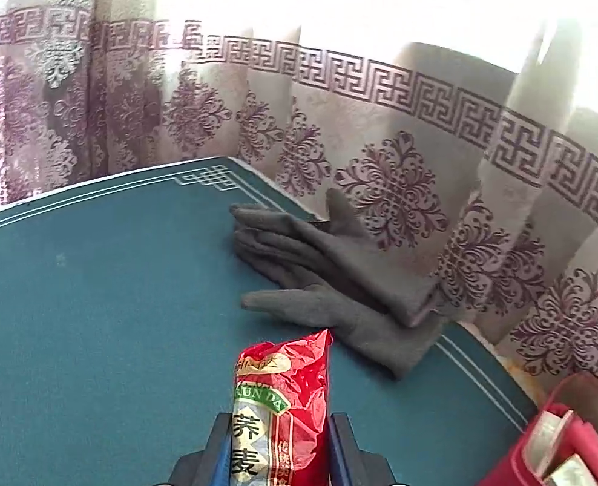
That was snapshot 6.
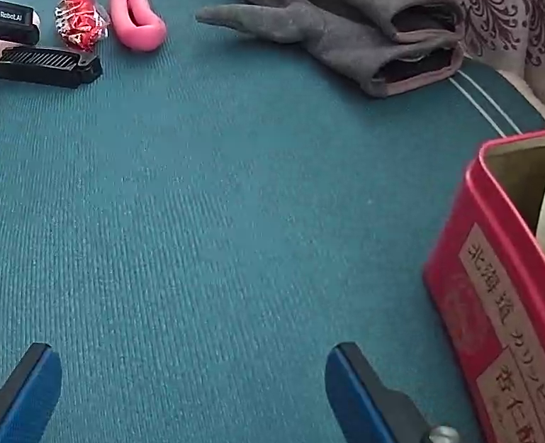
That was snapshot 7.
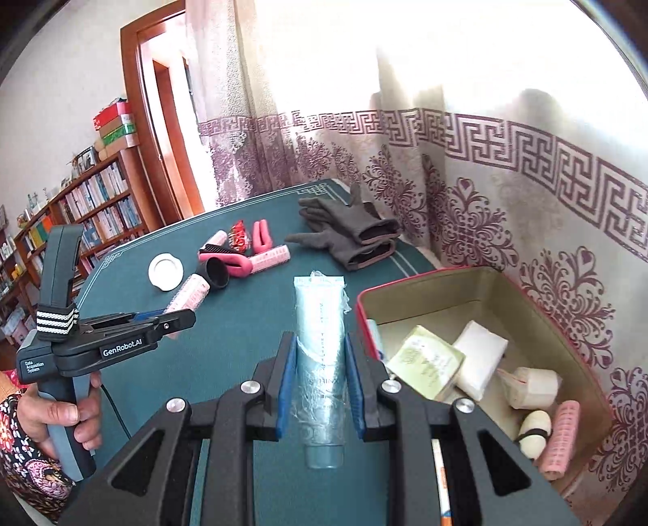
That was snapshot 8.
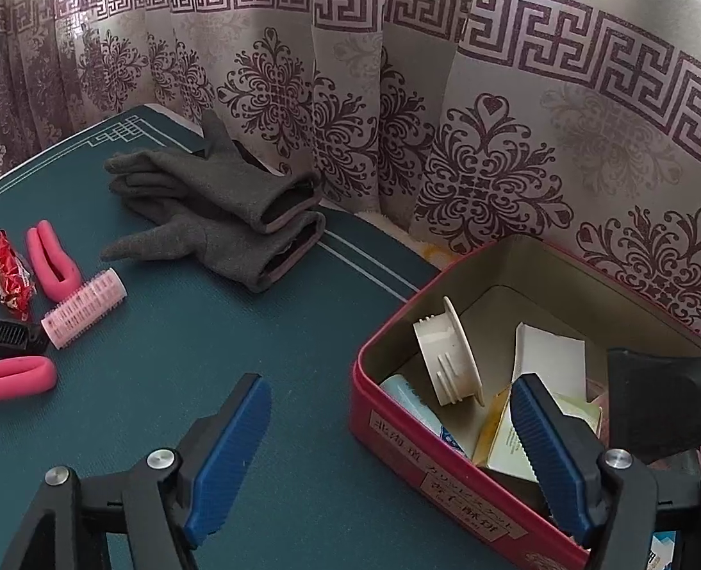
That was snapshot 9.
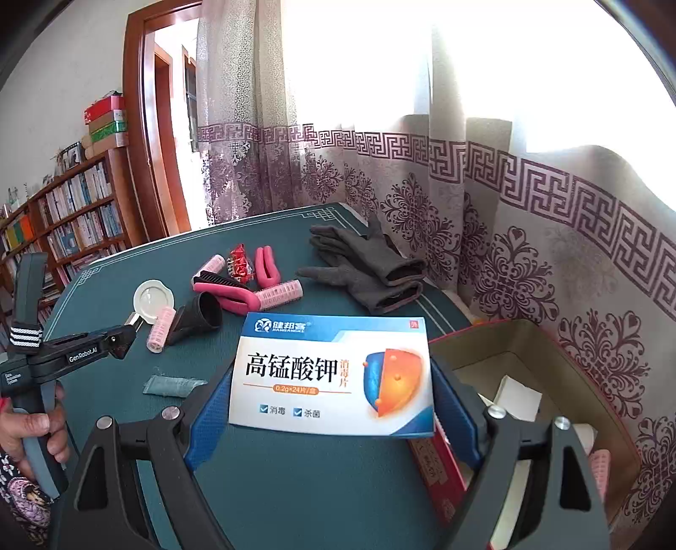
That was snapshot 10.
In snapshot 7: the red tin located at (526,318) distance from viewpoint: 11 centimetres
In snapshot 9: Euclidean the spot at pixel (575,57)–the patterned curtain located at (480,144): 8 centimetres
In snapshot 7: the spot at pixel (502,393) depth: 12 centimetres
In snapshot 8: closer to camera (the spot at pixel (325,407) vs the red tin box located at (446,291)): the spot at pixel (325,407)
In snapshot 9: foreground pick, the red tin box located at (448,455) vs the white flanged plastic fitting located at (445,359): the red tin box
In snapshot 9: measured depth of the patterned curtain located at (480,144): 23 centimetres
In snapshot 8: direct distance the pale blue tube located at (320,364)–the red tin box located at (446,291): 21 centimetres
